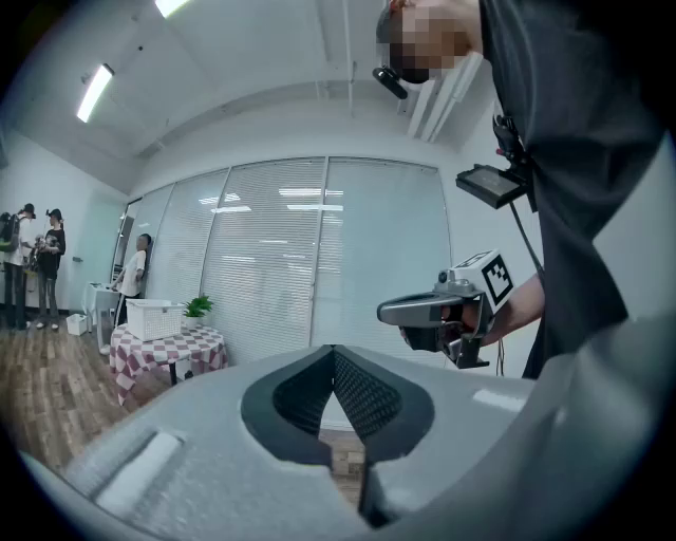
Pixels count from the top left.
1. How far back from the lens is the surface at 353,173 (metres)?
1.336 metres
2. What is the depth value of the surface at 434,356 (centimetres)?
103.7 centimetres
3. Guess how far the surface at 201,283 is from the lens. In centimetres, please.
126.4 centimetres
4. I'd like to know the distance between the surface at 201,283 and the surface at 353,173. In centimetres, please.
177.2 centimetres
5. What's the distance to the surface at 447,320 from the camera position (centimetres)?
16.4 centimetres
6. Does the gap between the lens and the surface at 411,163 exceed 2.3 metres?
no
